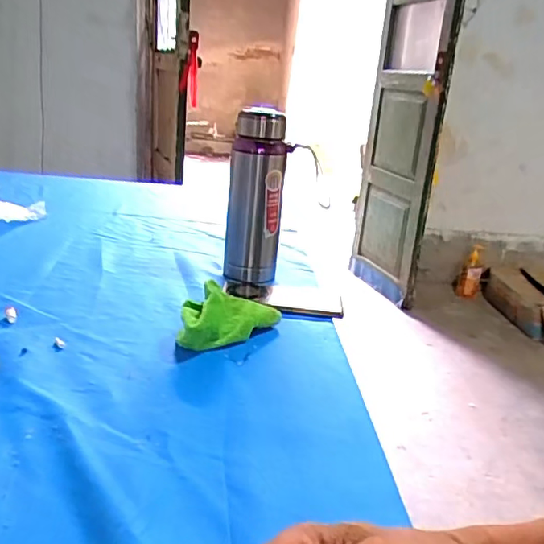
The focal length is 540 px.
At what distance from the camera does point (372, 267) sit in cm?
245.0

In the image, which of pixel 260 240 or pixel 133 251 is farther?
pixel 133 251

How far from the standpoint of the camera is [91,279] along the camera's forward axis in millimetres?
726

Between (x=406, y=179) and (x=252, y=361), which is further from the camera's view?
(x=406, y=179)

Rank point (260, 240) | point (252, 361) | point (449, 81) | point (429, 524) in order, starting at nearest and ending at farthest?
point (252, 361) < point (260, 240) < point (429, 524) < point (449, 81)

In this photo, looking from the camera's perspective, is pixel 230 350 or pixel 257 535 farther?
pixel 230 350

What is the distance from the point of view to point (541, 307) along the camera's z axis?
2.02m

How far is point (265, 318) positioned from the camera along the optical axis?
2.018 feet

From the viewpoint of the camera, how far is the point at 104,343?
0.56m

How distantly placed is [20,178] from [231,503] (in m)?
1.15

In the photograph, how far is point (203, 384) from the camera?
501mm

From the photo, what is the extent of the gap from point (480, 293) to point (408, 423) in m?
1.07

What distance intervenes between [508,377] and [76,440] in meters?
1.74

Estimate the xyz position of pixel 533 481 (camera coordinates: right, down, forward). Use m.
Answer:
(0.641, 0.514, 1.319)

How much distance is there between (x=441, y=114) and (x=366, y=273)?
81.1 centimetres

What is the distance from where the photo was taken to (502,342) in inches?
79.45

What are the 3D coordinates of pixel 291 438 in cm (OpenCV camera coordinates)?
(1.6, 13.7, 44.2)

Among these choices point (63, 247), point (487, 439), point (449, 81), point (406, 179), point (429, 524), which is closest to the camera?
point (63, 247)

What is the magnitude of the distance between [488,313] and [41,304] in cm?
198.2

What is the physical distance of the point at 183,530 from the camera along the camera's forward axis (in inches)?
13.23

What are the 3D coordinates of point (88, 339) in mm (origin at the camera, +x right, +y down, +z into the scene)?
(-193, 70, 563)

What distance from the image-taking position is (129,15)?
208.4 centimetres

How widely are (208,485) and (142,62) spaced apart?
2.24 meters
